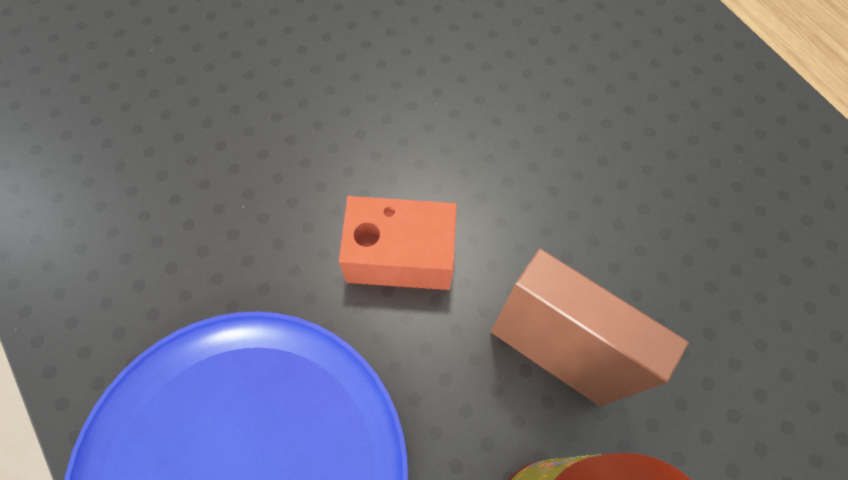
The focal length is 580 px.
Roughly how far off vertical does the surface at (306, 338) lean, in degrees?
54
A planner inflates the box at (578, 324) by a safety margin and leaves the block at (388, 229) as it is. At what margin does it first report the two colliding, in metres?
0.036
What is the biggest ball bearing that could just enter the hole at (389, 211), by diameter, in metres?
0.007
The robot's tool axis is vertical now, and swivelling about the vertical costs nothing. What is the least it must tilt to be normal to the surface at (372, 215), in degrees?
0
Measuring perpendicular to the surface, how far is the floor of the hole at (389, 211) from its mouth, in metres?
0.004
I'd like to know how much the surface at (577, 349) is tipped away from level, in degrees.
90
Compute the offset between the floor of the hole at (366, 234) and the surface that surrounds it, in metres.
0.017
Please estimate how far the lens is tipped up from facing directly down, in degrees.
22
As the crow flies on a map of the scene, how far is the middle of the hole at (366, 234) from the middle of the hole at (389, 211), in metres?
0.019
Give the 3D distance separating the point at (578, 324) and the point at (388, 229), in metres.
0.128
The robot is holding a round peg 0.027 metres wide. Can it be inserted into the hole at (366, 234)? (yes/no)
No.
